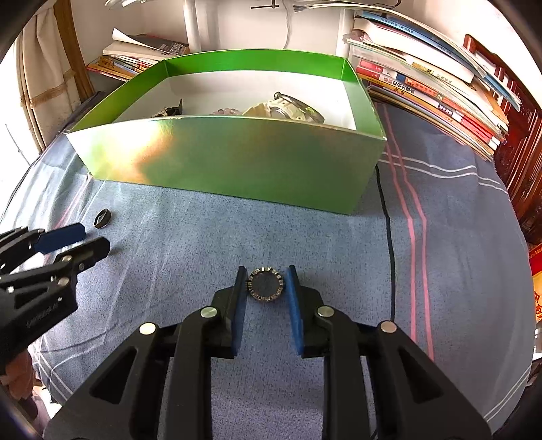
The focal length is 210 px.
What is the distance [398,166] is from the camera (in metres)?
0.19

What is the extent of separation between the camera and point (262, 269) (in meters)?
0.13

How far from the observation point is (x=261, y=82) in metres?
0.25

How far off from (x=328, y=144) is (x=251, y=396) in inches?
5.90

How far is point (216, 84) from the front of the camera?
26.2cm

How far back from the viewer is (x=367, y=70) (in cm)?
24.7

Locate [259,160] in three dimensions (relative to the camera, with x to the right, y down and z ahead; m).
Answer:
(-0.005, -0.037, 0.126)

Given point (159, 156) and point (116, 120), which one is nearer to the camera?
point (159, 156)

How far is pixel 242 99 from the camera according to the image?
0.26m

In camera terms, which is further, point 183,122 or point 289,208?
point 289,208

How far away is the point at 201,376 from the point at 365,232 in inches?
5.60

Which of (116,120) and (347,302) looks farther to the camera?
(116,120)

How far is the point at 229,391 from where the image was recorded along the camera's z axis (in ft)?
0.29

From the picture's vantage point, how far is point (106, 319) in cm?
10.8

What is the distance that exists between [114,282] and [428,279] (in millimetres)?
244

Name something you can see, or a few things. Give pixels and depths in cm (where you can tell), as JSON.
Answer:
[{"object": "green box", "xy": [237, 162], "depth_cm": 13.1}, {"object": "small studded metal ring", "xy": [265, 283]}, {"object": "blue cloth", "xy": [203, 237], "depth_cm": 14.7}]

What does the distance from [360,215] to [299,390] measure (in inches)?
5.26

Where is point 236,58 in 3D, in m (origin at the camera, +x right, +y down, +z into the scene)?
(-0.044, -0.225, 0.224)
